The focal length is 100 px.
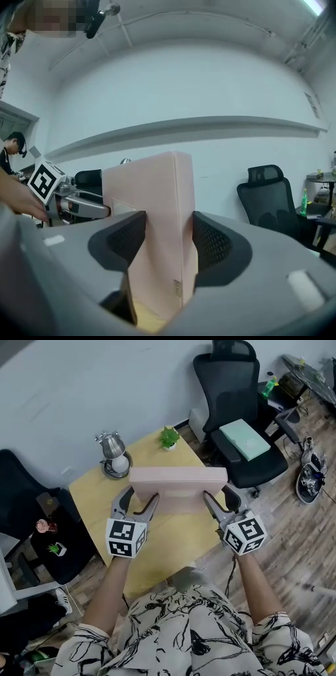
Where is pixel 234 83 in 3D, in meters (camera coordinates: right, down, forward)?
(0.673, -0.856, 0.703)

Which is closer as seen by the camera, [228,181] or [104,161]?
[228,181]

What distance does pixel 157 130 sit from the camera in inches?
35.58

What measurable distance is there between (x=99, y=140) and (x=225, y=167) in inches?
51.85

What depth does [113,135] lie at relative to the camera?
0.877m

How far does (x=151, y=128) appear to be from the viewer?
85.4 centimetres

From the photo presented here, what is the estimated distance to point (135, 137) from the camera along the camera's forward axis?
3.037 ft

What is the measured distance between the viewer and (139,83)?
0.807 meters

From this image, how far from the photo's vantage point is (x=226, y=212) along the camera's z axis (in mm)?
802

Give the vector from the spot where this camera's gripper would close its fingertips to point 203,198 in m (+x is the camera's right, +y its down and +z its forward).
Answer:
(0.316, 0.222, 0.726)

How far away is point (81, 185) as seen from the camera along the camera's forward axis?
0.847 meters

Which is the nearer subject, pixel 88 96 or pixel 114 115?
pixel 114 115

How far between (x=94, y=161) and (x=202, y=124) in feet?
3.920

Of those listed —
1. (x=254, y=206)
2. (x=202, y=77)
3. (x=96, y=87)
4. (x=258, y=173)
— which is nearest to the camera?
(x=254, y=206)

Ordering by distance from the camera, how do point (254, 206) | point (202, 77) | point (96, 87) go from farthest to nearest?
point (96, 87) > point (202, 77) > point (254, 206)

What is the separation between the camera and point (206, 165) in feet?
2.777

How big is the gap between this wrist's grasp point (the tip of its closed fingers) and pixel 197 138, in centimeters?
86.6

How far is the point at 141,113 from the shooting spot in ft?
2.558

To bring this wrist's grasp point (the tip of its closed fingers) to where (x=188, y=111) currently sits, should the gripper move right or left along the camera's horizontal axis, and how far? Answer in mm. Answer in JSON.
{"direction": "right", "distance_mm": 176}

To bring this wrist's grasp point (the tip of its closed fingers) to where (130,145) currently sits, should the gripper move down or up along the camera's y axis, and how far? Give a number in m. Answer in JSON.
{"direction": "up", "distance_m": 0.264}

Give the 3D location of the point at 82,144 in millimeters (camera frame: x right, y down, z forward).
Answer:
(-1029, -272, 958)

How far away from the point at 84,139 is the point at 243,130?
5.414ft

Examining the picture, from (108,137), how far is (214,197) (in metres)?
1.187

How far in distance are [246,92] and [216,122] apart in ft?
1.655

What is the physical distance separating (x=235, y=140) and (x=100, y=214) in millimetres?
1088

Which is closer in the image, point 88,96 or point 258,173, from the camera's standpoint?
point 258,173

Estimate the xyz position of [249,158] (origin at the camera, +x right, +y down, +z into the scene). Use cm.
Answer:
(79.5, -9.4, 80.2)
